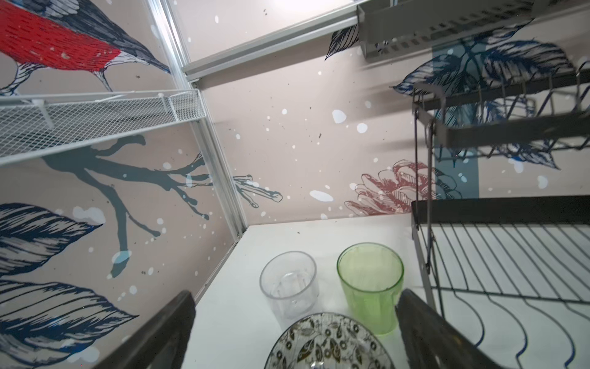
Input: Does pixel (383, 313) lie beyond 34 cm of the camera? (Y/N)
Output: N
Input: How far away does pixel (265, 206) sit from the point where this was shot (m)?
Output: Depth: 0.630 m.
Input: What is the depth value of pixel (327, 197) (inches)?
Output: The depth is 22.7 in.
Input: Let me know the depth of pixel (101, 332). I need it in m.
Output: It's 0.315 m away.
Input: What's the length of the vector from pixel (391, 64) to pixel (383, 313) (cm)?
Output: About 43.7 cm.
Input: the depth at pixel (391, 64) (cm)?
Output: Roughly 44.2 cm.
